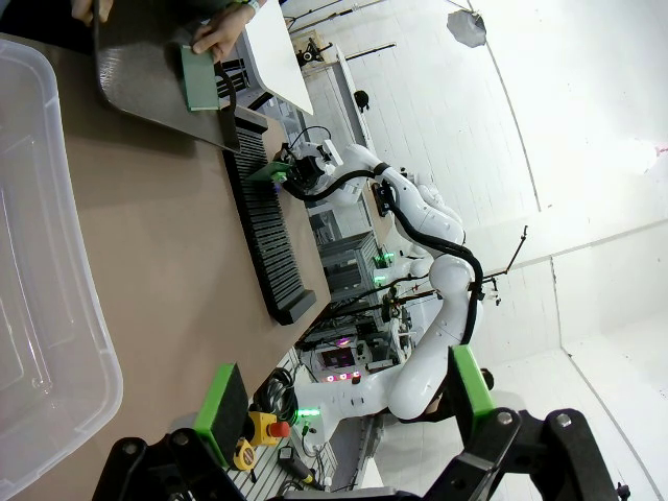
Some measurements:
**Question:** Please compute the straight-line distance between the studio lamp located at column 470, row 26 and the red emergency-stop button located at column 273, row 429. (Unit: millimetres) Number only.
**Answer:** 3700

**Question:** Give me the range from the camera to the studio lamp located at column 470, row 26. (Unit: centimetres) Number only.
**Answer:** 300.0

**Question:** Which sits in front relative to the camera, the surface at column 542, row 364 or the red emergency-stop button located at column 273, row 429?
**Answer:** red emergency-stop button located at column 273, row 429

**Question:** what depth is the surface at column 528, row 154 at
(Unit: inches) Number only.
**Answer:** 146.4

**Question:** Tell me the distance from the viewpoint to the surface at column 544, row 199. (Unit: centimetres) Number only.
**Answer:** 379.0

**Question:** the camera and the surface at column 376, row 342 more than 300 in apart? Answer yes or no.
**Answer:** no

